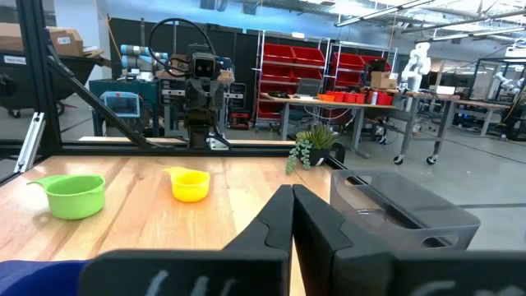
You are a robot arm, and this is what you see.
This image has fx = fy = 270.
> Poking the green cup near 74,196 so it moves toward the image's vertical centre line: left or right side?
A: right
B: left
B: left
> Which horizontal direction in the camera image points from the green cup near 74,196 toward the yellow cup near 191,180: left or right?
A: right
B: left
A: right
